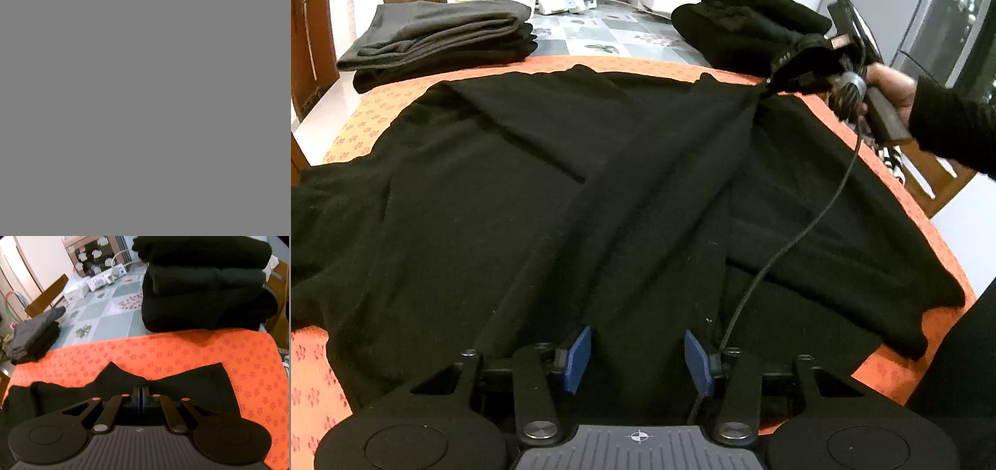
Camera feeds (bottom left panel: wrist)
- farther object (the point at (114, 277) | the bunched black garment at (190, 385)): the point at (114, 277)
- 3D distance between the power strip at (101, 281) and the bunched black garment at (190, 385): 21.2 inches
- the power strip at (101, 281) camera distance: 19.2 inches
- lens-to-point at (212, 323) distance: 7.2 inches
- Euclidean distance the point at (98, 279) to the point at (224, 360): 22.3 inches
